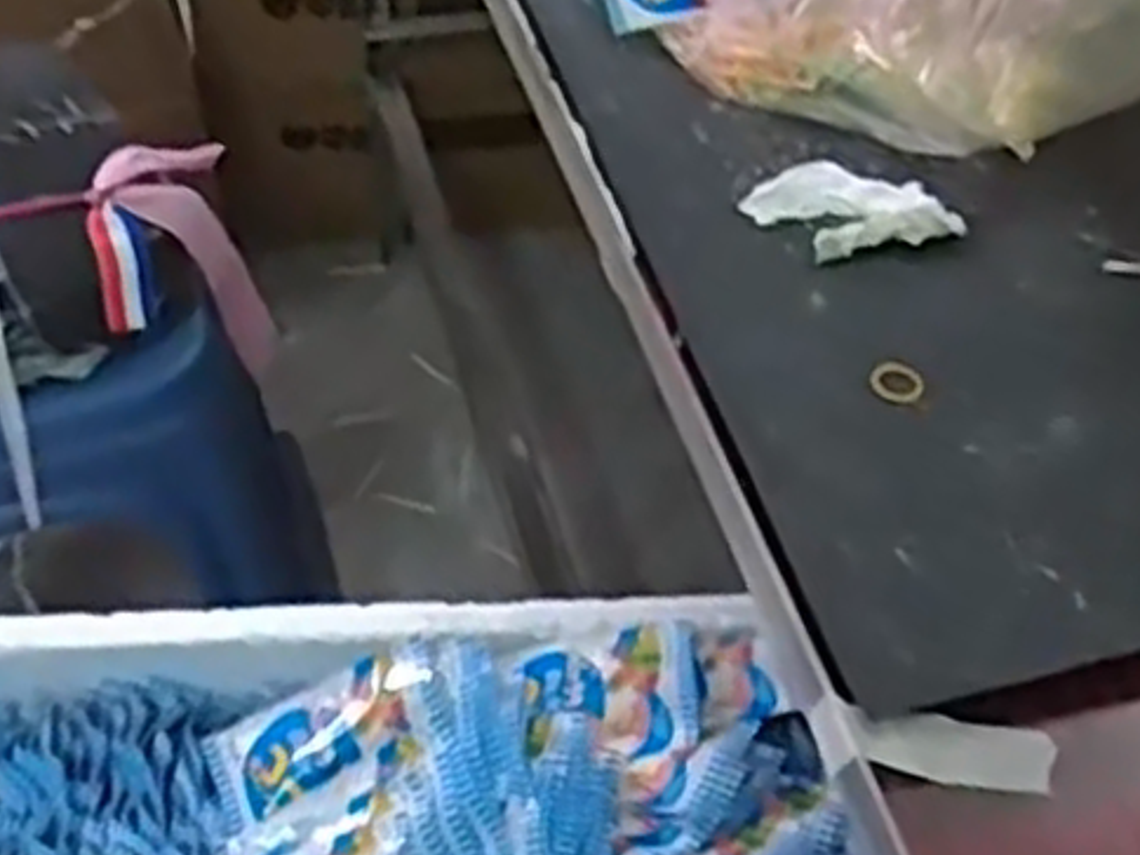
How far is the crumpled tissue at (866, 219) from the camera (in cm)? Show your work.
Edge pixels: (738, 202), (966, 231)
Actual size ~ 10.6 cm
Size in the image = sqrt((966 - 738)**2 + (231 - 202)**2) = 230 px
Focal length ~ 1510 px
Depth = focal length * actual size / size in the image = 1510 * 10.6 / 230 = 69.6 cm
